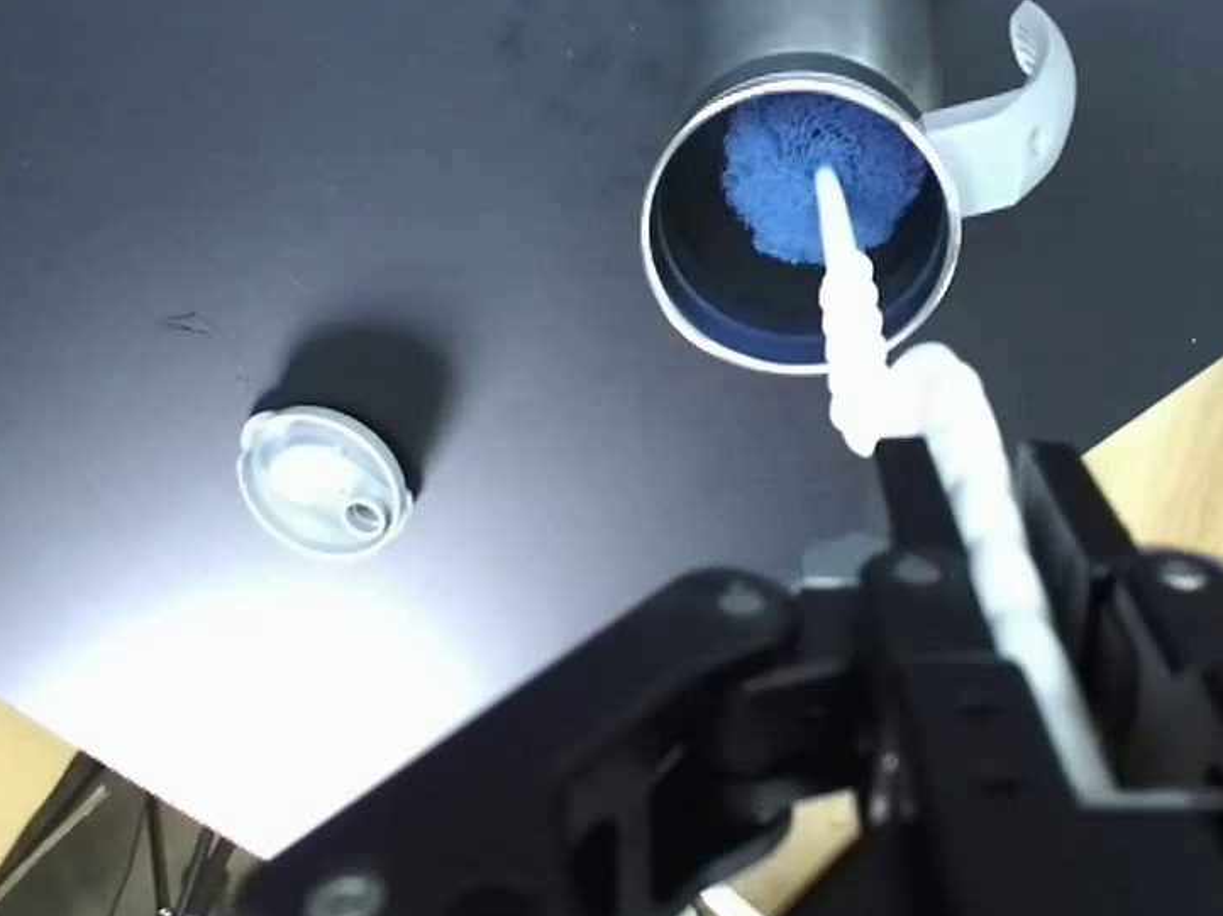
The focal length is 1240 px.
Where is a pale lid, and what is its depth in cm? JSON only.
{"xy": [319, 491], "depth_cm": 64.7}
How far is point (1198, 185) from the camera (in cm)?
55.5
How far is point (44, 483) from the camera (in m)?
0.674
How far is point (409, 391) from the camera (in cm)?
63.3
